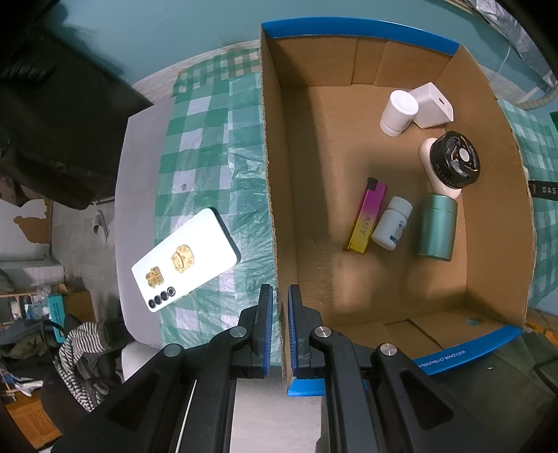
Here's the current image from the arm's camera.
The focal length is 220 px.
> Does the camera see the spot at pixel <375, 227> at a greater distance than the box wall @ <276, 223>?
yes
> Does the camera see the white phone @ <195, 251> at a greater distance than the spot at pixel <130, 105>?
no
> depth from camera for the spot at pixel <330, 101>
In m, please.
0.219 meters
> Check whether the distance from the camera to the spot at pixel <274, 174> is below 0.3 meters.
yes
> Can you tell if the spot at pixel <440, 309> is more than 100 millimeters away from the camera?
yes
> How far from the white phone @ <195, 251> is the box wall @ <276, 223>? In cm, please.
14.9 centimeters
